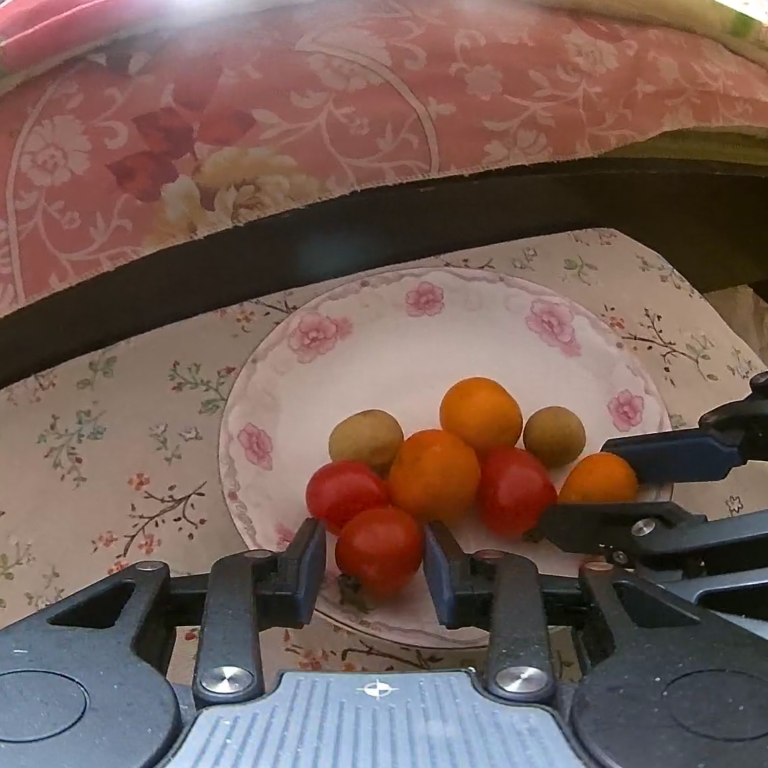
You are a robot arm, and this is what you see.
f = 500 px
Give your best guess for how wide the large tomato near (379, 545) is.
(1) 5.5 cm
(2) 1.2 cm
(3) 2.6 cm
(3) 2.6 cm
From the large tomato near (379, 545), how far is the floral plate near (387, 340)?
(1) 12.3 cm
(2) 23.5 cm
(1) 12.3 cm
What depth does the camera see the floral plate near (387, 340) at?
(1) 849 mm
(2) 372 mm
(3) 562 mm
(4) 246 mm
(4) 246 mm
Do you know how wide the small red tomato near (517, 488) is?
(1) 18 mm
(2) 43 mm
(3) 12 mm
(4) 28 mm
(4) 28 mm
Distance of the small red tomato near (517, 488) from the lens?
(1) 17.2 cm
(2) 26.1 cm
(1) 17.2 cm
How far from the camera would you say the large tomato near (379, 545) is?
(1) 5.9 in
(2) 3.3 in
(1) 5.9 in
